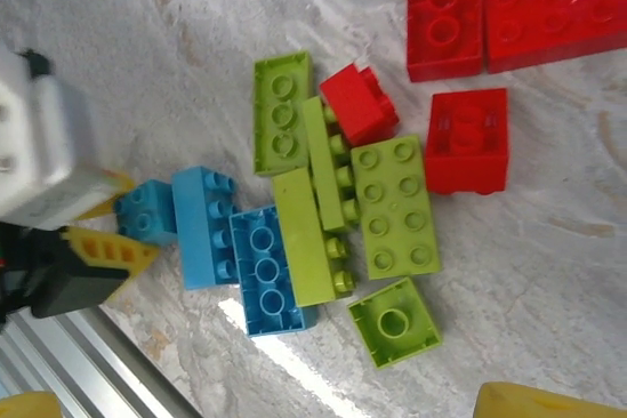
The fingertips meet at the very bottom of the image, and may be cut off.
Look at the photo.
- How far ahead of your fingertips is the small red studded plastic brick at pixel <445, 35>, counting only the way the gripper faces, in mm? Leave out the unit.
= 150
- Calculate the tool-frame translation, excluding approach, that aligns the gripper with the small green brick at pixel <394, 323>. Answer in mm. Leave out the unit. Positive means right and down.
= (59, 49)
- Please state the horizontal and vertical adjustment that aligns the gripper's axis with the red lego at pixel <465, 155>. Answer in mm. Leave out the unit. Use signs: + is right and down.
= (83, -25)
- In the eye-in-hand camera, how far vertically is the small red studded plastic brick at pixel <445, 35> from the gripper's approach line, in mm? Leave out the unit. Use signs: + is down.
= -70
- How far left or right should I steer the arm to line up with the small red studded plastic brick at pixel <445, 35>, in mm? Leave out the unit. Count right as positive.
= 82
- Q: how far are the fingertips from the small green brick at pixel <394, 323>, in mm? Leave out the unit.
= 123
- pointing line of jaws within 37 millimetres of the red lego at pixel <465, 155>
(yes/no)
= No.
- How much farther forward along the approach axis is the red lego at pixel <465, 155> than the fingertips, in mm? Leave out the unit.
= 111
